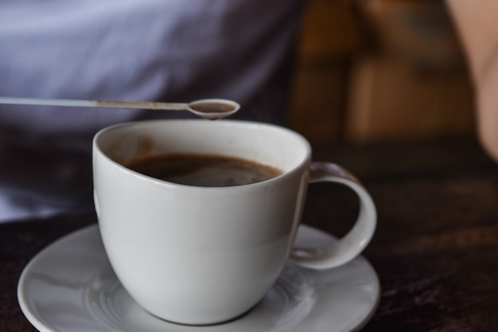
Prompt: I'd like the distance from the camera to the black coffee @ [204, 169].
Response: Roughly 40.1 cm

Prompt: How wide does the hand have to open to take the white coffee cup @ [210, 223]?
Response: Roughly 7.4 cm

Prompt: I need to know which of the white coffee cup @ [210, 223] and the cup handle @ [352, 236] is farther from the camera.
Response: The cup handle

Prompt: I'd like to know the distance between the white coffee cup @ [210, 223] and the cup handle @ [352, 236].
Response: Roughly 8.0 cm

